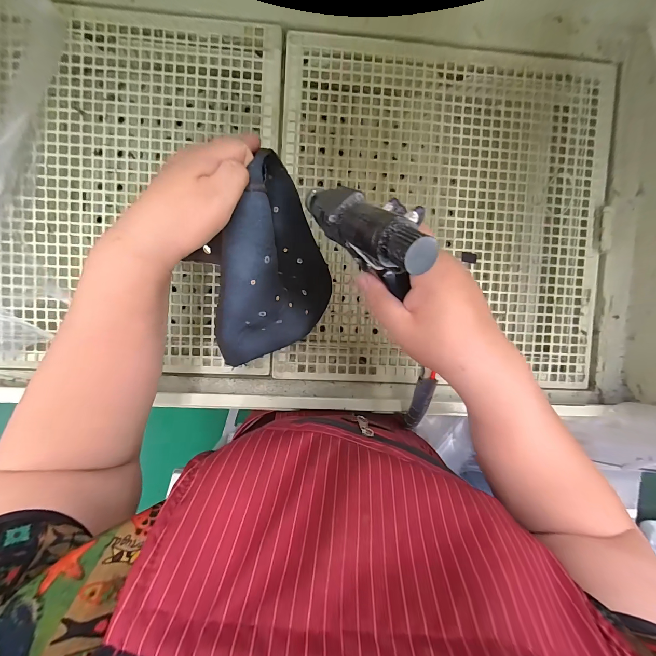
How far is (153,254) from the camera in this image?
20.7cm

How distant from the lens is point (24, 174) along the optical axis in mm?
365

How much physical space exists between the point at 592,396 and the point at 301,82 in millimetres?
583

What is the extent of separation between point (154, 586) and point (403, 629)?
0.118m

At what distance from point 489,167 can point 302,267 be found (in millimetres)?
283

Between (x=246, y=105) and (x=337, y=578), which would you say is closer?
(x=337, y=578)

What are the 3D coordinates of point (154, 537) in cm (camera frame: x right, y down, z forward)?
(-9.0, 11.0, 15.7)

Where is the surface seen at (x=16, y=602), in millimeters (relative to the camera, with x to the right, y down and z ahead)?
(-131, 116, 127)

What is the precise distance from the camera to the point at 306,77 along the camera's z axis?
1.265 ft

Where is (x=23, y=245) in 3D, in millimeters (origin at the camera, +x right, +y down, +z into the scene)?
(-375, -101, 371)

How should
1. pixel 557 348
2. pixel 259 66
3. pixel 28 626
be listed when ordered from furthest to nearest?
pixel 557 348, pixel 259 66, pixel 28 626

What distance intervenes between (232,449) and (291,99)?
1.365 feet

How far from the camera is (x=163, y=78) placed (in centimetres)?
37.5

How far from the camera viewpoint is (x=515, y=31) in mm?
401

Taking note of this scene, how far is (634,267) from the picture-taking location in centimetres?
41.5

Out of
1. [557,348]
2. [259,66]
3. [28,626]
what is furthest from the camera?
[557,348]

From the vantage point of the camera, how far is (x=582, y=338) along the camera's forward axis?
42.3 centimetres

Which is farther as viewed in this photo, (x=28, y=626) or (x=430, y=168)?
(x=430, y=168)

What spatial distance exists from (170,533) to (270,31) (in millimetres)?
530

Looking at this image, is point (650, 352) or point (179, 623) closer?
point (179, 623)

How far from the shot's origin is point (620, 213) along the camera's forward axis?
1.373 feet

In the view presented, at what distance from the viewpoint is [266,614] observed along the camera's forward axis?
0.138 meters

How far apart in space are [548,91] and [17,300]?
0.744 m
